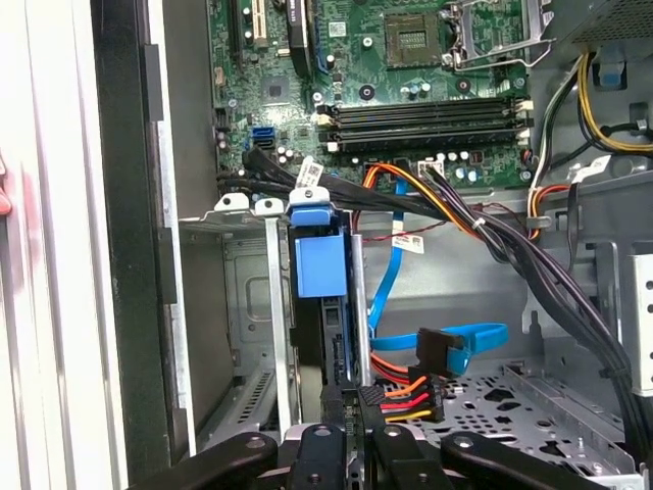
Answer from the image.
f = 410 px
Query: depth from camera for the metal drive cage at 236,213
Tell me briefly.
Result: 18.3cm or so.
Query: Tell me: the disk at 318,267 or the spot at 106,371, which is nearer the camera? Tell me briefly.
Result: The disk at 318,267, by the look of it.
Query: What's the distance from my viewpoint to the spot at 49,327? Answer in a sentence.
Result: It's 34.4cm away.
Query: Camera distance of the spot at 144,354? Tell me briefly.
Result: Estimated at 16.3cm.
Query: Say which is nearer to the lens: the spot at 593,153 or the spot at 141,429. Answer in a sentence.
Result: The spot at 141,429 is nearer the lens.
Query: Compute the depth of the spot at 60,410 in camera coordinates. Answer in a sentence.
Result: Its depth is about 34.5cm.
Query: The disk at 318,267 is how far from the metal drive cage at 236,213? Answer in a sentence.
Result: The distance is about 4.5cm.
